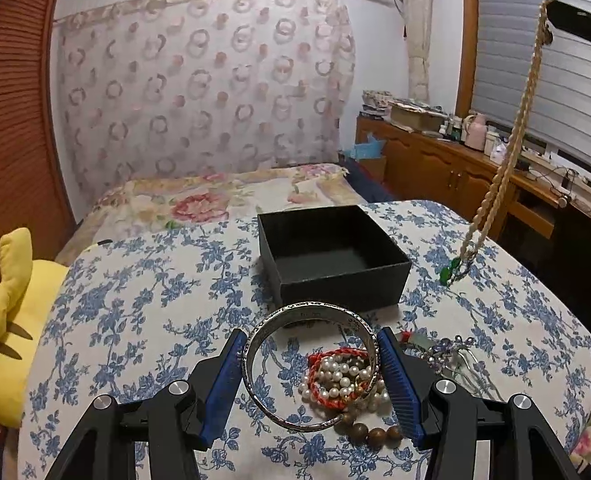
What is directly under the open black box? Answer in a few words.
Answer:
A blue-and-white floral tablecloth
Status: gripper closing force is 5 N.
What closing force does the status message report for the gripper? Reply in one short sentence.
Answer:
The gripper closing force is 5 N.
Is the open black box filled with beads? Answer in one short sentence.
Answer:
No, the open black box is empty.
Give me the range from the camera to the spot at (406, 300). Give it in cm.
Answer:
28.0
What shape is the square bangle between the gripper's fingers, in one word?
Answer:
Round
The spot at (115, 259) further away than the flowered cloth near (134, 308)? (Y/N)
Answer:
Y
